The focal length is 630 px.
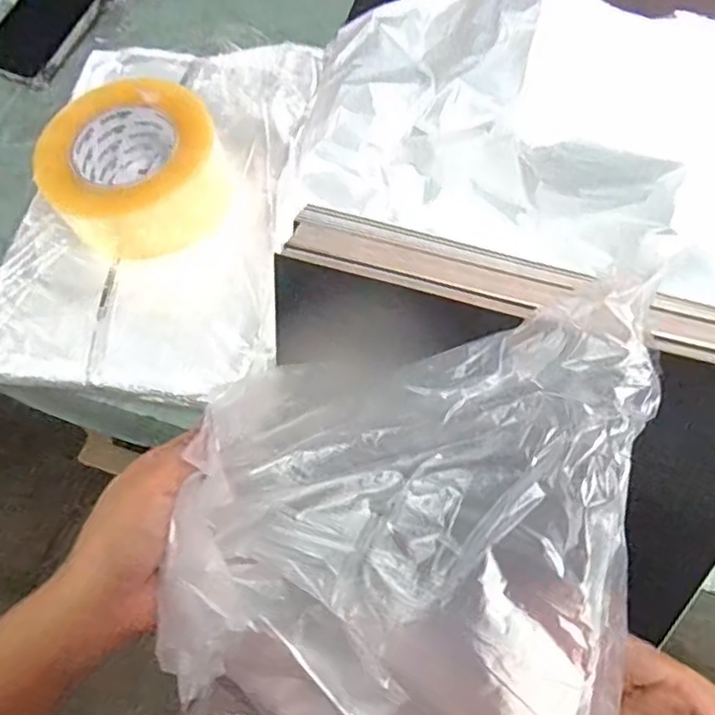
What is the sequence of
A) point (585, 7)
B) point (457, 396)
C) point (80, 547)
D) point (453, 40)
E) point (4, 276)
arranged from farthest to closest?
point (4, 276) > point (453, 40) > point (585, 7) > point (80, 547) > point (457, 396)

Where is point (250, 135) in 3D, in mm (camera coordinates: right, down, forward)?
(-83, -178, 540)

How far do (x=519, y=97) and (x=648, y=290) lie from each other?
0.219 meters

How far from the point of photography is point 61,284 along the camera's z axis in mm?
519

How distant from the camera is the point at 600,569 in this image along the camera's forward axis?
224mm

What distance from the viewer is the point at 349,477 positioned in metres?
0.280

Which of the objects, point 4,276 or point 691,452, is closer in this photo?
point 691,452

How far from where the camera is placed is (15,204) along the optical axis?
1.981 feet

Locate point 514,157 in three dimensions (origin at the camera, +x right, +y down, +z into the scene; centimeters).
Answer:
(10.8, -13.2, 42.6)

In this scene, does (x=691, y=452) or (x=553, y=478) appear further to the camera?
(x=691, y=452)

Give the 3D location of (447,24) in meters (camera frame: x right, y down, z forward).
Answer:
(0.067, -0.234, 0.465)

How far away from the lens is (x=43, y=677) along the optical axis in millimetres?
318

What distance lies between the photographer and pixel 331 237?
321mm

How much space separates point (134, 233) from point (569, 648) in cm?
42.7

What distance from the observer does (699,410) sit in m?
0.334

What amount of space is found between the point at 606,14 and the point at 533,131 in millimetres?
90

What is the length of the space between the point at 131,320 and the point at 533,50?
338 mm

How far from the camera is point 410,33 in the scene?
48.5 cm

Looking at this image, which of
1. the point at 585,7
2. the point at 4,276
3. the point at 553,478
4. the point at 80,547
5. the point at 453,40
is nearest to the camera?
the point at 553,478

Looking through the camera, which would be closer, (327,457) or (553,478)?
(553,478)

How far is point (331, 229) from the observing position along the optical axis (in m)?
0.322

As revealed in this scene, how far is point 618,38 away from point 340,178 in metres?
0.215

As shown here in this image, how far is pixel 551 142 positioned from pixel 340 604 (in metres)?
0.313
